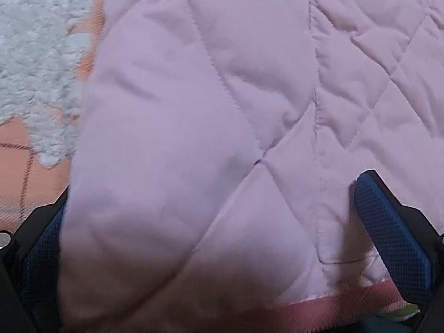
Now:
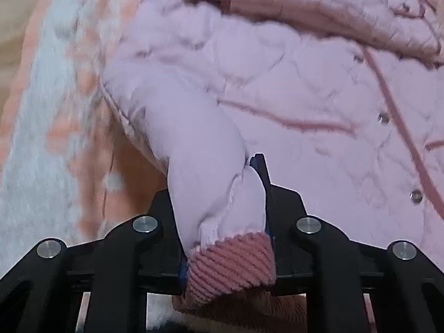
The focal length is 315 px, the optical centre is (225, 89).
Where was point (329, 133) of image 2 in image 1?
[442, 0]
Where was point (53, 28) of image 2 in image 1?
out of view
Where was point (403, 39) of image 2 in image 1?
out of view
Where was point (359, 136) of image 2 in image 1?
out of view
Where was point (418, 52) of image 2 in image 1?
out of view
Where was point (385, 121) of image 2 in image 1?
out of view
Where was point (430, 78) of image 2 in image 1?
out of view
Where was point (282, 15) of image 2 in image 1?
out of view
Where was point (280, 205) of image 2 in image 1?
on the gripper
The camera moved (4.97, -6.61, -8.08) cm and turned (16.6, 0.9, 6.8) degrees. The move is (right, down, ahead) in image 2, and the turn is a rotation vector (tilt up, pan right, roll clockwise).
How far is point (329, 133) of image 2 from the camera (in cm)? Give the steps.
Match in image 1: (442, 0)
Lens distortion: too large to triangulate
Estimated depth ≈ 27.0 cm
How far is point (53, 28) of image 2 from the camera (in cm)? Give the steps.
Match in image 1: out of view, so can't triangulate
Estimated depth ≈ 30.6 cm
